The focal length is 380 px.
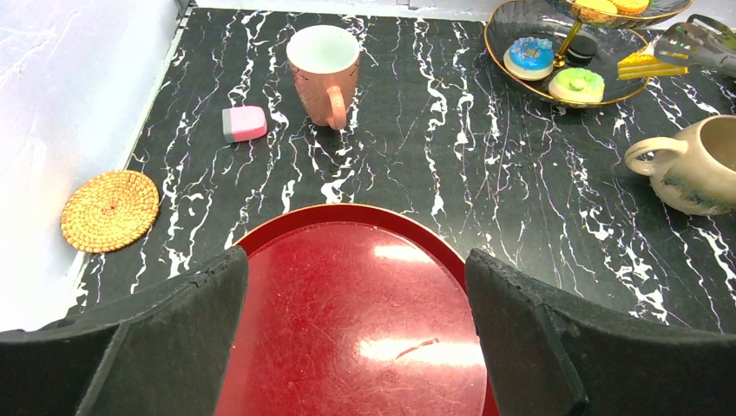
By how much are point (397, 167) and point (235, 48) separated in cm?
32.2

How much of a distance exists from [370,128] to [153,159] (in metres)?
0.278

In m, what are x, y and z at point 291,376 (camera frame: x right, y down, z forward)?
(-0.065, 0.154, 0.348)

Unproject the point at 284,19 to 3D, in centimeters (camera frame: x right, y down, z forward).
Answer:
(-12.5, -31.2, 60.5)

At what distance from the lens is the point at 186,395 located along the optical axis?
0.096 meters

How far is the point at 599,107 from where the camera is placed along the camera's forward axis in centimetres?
52.6

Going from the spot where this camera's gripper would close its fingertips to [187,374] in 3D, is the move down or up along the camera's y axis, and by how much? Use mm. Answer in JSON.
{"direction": "down", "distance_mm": 25}

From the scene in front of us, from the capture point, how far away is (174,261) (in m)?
0.403

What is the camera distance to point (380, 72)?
550 mm

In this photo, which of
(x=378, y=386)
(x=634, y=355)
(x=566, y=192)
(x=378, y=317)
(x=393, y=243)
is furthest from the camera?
(x=566, y=192)

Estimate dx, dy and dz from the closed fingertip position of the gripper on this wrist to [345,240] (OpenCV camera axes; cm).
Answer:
(-1.4, 1.4, 26.5)

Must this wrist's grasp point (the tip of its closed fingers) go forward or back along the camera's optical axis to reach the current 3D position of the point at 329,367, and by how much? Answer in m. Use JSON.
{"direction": "forward", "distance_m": 0.203}

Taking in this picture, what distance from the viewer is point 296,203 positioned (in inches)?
17.35

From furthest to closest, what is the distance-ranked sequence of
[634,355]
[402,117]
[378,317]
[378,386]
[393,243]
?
[402,117]
[393,243]
[378,317]
[378,386]
[634,355]

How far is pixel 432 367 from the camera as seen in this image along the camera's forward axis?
0.354m

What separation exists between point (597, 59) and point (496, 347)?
0.617 m

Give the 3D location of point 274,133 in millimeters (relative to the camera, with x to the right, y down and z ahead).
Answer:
(-113, -102, 489)

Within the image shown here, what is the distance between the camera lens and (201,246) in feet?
1.351

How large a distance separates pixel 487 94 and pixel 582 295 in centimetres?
29.5

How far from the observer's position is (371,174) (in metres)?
0.462

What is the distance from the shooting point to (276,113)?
50.7 centimetres

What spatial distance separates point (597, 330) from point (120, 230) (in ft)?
1.517

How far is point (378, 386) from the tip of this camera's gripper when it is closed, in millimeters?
244

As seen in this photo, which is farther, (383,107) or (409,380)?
(383,107)

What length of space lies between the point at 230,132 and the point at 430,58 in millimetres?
316

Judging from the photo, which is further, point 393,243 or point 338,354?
point 393,243
